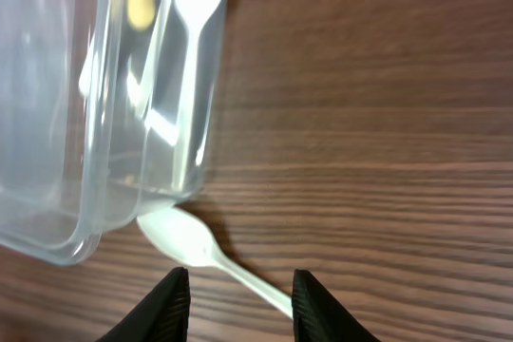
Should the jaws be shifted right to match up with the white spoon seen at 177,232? No
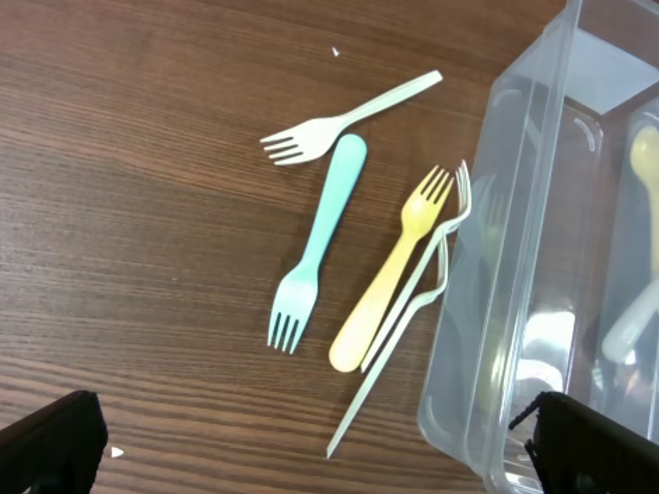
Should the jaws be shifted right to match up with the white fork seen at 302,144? No
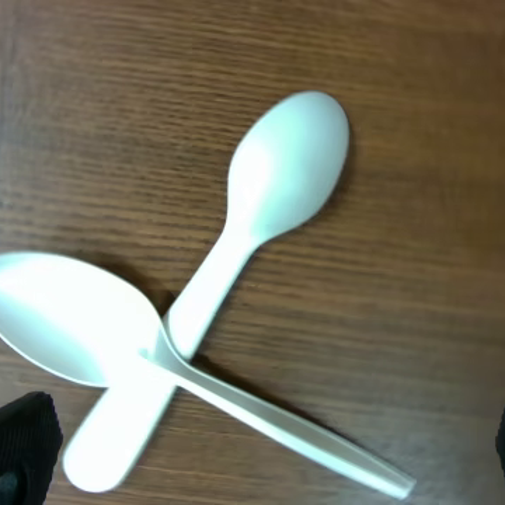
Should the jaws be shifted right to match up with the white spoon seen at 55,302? No
